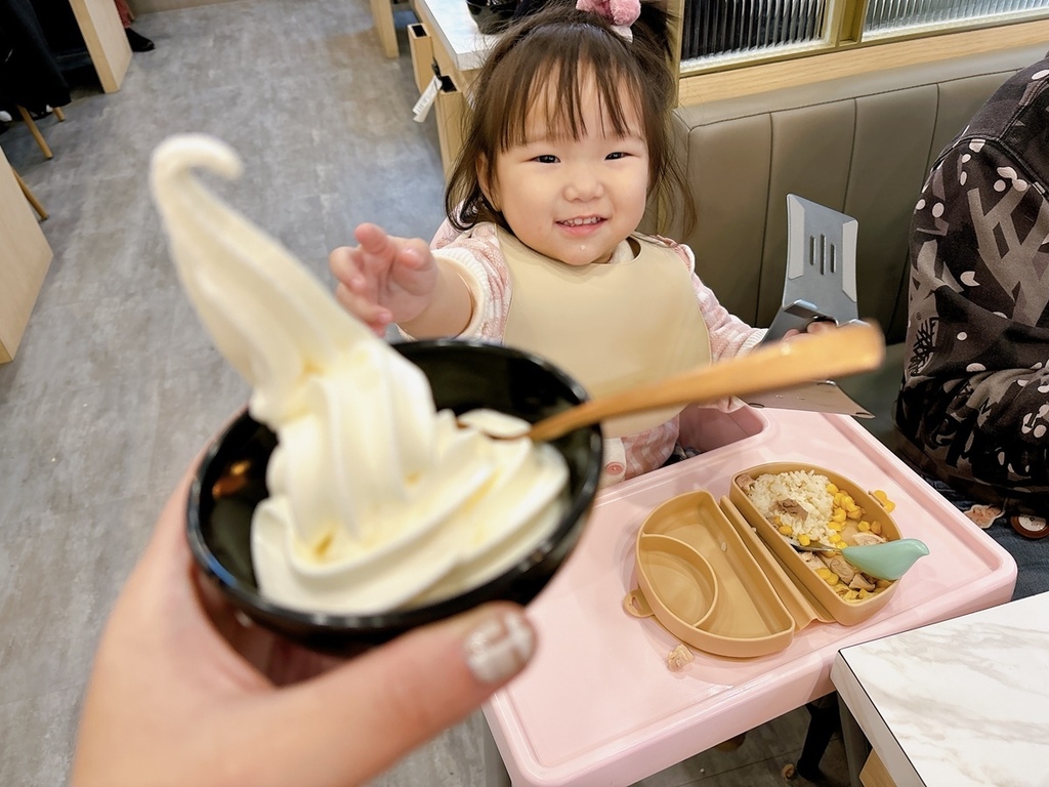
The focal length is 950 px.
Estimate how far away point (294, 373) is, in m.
0.283
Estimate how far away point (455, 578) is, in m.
0.264
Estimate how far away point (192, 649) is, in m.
0.283
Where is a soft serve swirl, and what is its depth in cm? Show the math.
Position in the image: (347, 424)
Edges: (155, 156), (465, 587)
Span in the image = sqrt((465 - 155)^2 + (587 - 156)^2) = 531 px
True span: about 15.2 cm
Depth = focal length * true span / span in the image = 950 * 15.2 / 531 = 27.2 cm
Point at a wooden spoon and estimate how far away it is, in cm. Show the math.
Position in the image: (736, 376)
Edges: (528, 432), (883, 338)
Span in the image = sqrt((883 - 528)^2 + (432 - 338)^2) = 367 px
True span: about 9.5 cm
Depth = focal length * true span / span in the image = 950 * 9.5 / 367 = 24.6 cm
